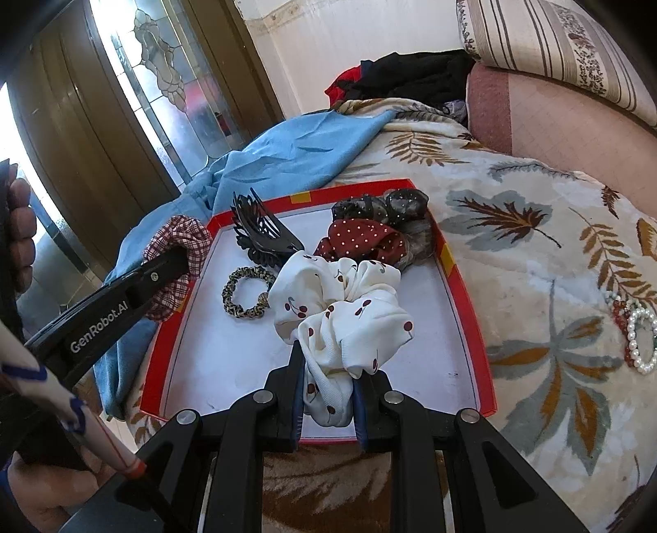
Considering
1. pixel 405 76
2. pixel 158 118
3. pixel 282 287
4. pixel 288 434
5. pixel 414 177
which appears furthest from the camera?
pixel 158 118

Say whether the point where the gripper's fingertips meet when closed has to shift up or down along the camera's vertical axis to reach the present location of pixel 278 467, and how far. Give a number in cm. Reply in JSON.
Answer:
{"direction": "down", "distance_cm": 8.7}

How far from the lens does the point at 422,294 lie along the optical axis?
0.196m

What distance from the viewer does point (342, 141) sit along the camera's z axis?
17.70 inches

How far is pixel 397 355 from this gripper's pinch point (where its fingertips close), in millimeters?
66

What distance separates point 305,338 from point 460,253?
19.0 centimetres

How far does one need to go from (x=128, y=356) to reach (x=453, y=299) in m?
0.340

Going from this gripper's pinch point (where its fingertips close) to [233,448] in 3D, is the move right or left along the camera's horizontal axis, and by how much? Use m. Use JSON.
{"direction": "left", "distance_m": 0.025}

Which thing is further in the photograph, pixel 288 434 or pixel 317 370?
pixel 317 370

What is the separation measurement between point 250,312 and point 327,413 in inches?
5.65

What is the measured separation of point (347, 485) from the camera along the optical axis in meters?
0.119

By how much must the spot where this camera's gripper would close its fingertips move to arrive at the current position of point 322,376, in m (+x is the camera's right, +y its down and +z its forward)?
(-0.002, -0.002, -0.040)

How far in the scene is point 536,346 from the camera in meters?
0.138

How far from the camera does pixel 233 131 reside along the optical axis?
0.882m

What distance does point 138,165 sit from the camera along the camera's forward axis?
648 millimetres

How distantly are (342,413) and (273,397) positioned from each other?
0.030 meters

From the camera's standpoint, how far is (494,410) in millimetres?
104

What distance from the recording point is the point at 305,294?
0.357 feet

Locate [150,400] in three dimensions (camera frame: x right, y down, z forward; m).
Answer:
(-0.156, 0.106, 0.168)

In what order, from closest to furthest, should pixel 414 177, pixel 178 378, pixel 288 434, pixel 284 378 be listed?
pixel 288 434
pixel 284 378
pixel 178 378
pixel 414 177

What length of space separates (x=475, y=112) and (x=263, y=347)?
591 millimetres

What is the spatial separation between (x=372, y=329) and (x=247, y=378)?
137 millimetres

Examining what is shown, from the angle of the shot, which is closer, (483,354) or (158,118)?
(483,354)

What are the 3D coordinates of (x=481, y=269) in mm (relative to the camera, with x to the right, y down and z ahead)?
(143, -13, 198)

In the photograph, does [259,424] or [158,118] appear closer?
[259,424]

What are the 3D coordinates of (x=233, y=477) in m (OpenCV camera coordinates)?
(-0.021, 0.045, 0.043)

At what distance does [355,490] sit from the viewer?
0.378ft
